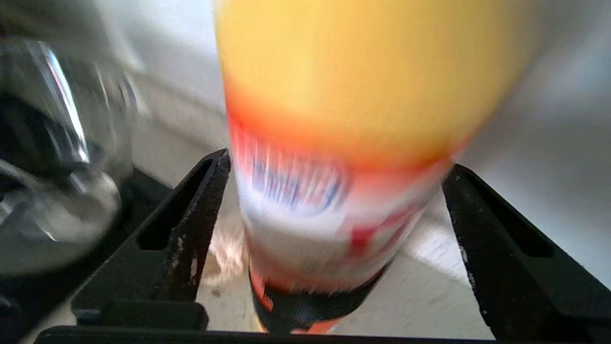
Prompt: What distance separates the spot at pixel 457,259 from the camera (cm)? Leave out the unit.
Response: 21.9

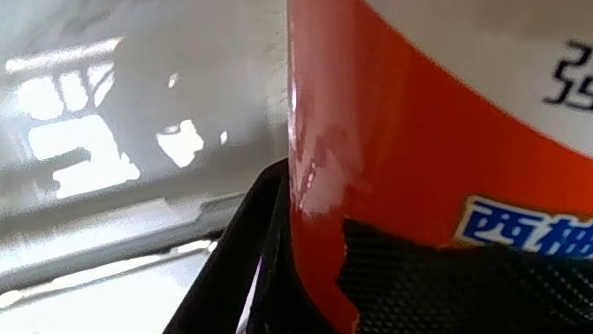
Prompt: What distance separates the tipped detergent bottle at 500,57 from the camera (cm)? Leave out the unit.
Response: 5.1

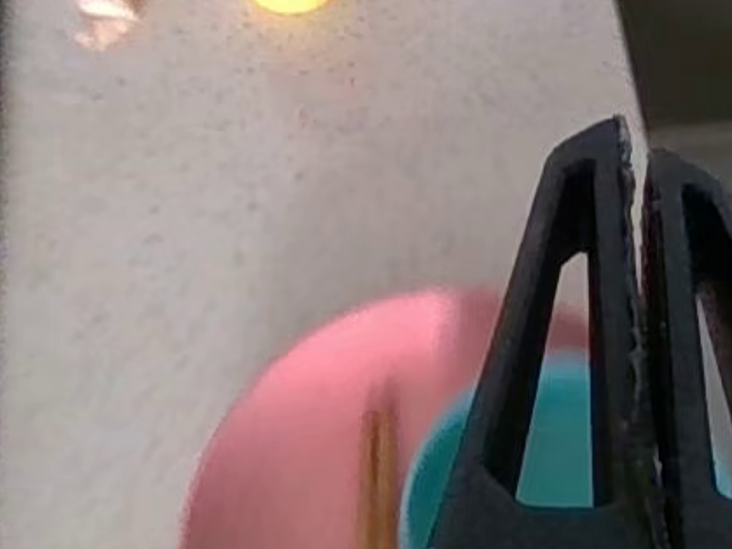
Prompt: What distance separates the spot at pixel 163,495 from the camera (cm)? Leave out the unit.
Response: 46.0

